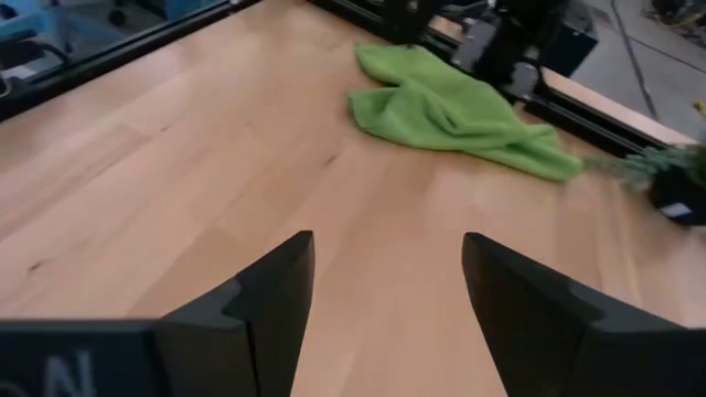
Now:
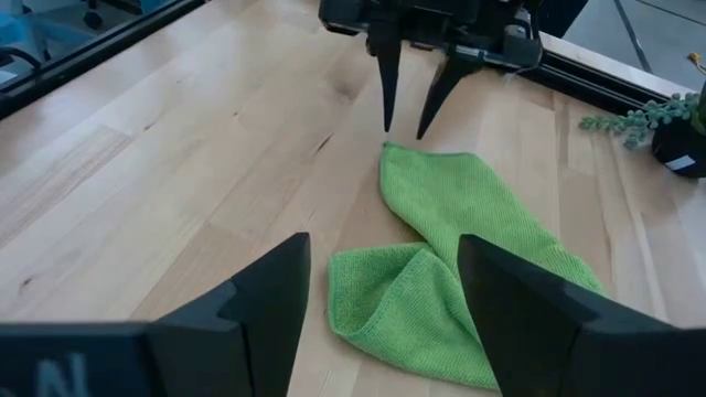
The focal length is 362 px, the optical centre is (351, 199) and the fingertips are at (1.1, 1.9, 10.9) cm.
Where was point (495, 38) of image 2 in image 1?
[505, 72]
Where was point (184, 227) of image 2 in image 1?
[191, 226]
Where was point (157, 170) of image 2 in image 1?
[169, 170]
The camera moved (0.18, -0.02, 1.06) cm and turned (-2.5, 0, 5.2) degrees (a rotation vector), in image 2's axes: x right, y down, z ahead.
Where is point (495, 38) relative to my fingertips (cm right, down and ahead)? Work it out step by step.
Match in image 1: (505, 72)
Lens distortion: small
Without the rotation = (505, 72) rotated by (2.5, 0, -5.2) degrees = (495, 40)
Parallax in y = 40 − 38 = 2 px, too small to triangulate
Depth ≈ 29.2 cm
Right of the camera = (x − centre x) × depth / focal length = (495 − 351) × 29.2 / 362 = 11.6 cm
Down from the camera = (y − centre y) × depth / focal length = (38 − 199) × 29.2 / 362 = -13.0 cm
From the fingertips = (right, down, depth) − fingertips = (11.6, -13.0, 29.2) − (1.1, 1.9, 10.9) = (10.5, -14.9, 18.3) cm
Is that point where the fingertips would close? no
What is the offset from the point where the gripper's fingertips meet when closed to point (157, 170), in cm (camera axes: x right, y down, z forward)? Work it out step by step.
Match in image 1: (169, 170)
Lens distortion: small
Without the rotation = (169, 170) rotated by (2.5, 0, -5.2) degrees = (166, 171)
Parallax in x = 166 − 157 = 9 px, too small to triangulate
Depth ≈ 28.3 cm
Right of the camera = (x − centre x) × depth / focal length = (157 − 351) × 28.3 / 362 = -15.2 cm
Down from the camera = (y − centre y) × depth / focal length = (170 − 199) × 28.3 / 362 = -2.3 cm
From the fingertips = (right, down, depth) − fingertips = (-15.2, -2.3, 28.3) − (1.1, 1.9, 10.9) = (-16.3, -4.2, 17.4) cm
Is that point where the fingertips would close? no
